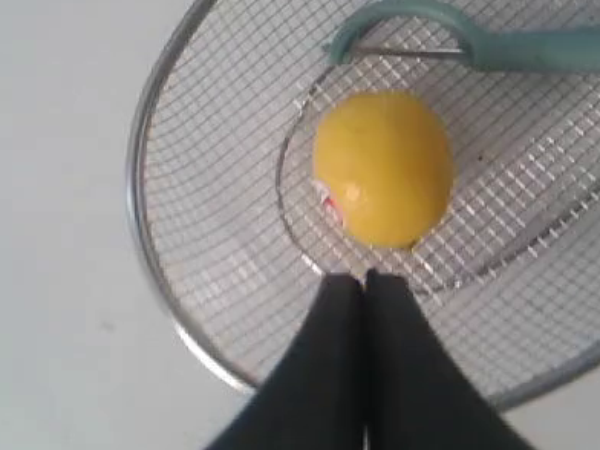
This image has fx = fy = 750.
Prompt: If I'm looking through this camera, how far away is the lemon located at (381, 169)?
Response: Roughly 291 millimetres from the viewpoint.

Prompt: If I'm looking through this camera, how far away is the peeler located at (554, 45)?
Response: Roughly 332 millimetres from the viewpoint.

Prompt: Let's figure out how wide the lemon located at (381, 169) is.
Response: I'd estimate 56 millimetres.

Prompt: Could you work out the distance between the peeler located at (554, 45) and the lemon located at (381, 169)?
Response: It comes to 102 millimetres.

